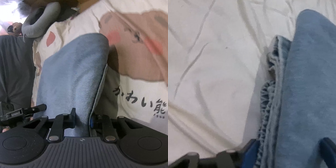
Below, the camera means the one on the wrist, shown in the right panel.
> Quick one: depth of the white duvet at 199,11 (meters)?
0.196 meters.
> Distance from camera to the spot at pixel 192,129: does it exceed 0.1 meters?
Yes.
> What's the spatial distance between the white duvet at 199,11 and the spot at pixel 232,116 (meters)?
0.130 meters.
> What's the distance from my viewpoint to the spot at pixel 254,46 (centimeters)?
22.7 centimeters.
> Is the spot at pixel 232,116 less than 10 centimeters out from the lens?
No.
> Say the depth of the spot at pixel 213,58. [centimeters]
19.6 centimeters.
